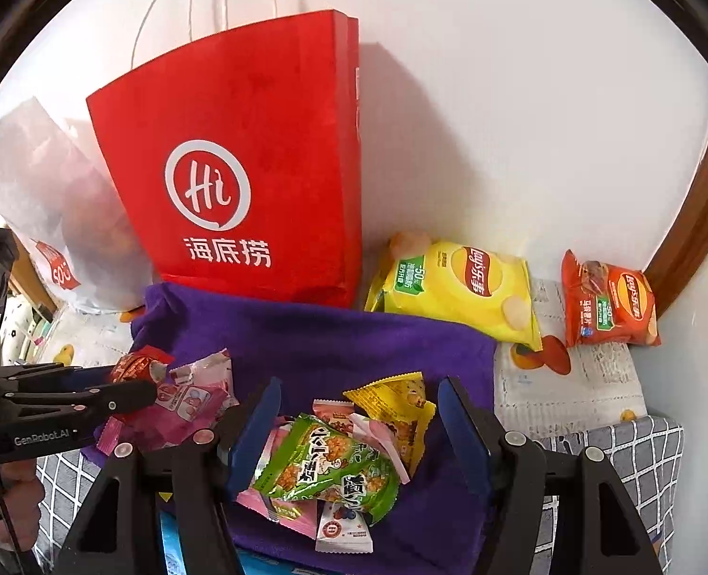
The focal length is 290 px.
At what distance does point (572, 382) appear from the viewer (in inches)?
9.47

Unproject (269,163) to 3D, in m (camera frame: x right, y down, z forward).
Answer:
(-0.057, -0.084, 0.179)

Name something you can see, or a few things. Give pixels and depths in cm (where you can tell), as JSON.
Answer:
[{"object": "yellow packet", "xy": [396, 403], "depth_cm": 18.4}, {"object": "red paper bag", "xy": [249, 171], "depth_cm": 18.6}, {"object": "yellow chip bag", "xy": [458, 285], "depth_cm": 27.7}, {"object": "orange chip bag", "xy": [608, 304], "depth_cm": 26.0}, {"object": "white plastic bag", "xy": [45, 204]}, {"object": "green snack packet", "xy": [327, 467], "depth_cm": 13.7}]

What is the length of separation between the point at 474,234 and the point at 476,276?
6.8 cm

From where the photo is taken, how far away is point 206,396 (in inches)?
7.69

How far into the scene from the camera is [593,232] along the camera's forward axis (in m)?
0.282

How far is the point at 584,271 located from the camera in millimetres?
282

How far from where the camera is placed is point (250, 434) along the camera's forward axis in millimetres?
78

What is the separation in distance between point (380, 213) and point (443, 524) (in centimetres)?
30.5

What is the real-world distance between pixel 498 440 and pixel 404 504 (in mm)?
152

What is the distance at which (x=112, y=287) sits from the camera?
0.888 ft

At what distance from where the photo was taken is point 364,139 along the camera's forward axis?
26.4 centimetres

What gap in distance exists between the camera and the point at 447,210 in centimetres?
30.8

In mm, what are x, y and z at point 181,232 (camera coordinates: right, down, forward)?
(-163, -54, 239)

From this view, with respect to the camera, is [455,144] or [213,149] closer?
[213,149]

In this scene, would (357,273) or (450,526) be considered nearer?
(450,526)

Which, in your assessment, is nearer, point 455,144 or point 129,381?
point 129,381

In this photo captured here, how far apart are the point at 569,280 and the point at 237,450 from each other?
1.262ft
